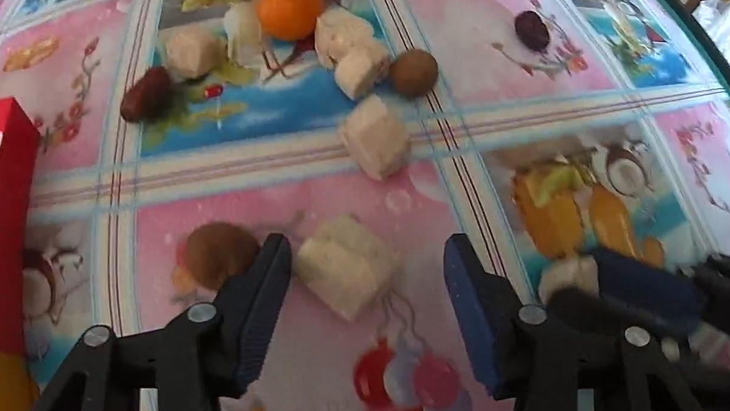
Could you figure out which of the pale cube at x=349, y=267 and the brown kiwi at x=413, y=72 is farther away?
the brown kiwi
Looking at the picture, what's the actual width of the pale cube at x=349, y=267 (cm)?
2.7 cm
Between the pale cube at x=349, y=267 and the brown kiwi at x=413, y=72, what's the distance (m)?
0.087 m
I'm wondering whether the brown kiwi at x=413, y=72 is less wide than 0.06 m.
yes
